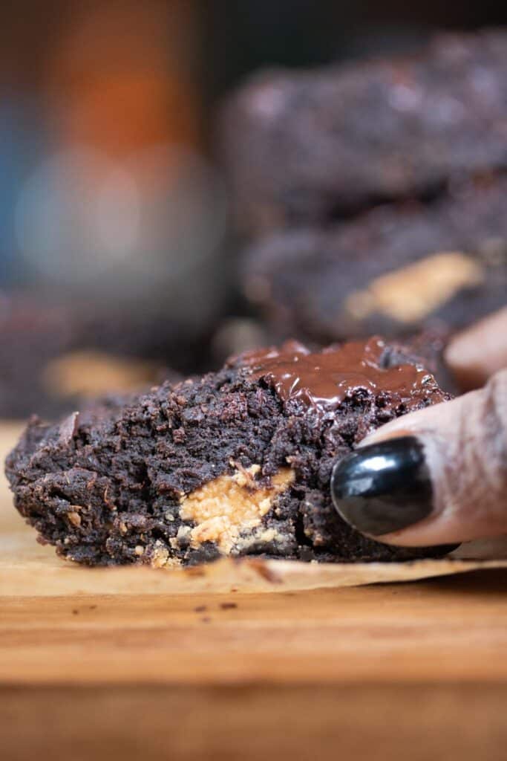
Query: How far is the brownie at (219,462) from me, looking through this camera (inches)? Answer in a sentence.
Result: The camera is separated from the brownie at (219,462) by 5.8 inches.
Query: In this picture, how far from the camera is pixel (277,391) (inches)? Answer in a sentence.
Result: The camera is separated from pixel (277,391) by 5.8 inches.
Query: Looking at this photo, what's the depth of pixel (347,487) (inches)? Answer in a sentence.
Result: The distance between the lens and pixel (347,487) is 5.2 inches.
